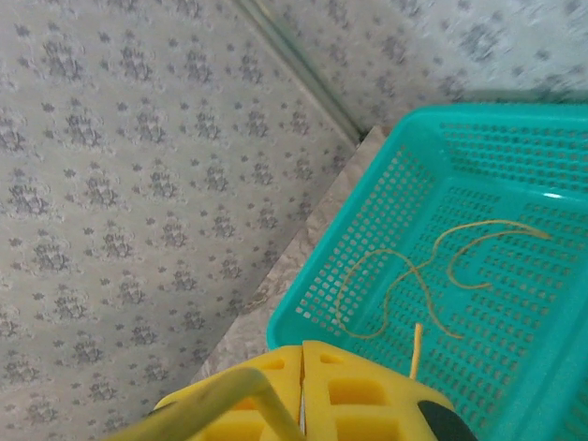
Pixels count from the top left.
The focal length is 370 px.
1. Check which of the spot at column 302, row 241 and the spot at column 520, row 193 is farther from the camera.
spot at column 302, row 241
2. does the spot at column 38, row 345 exceed 0.2 metres in distance from the camera
True or false?
true
3. Next: the spot at column 136, row 182 or the spot at column 364, row 338, which is closer to the camera?
spot at column 364, row 338
4. How far away does the spot at column 469, row 404 sit from the point where this was shot in m? Digits only.
0.347
5. Is the spot at column 456, row 368 less than 0.2 metres out from the lens? True or false?
false
6. Not the pixel distance, the real one: how far is the spot at column 520, row 193 from the spot at column 469, row 404 in m? Digits only.
0.243
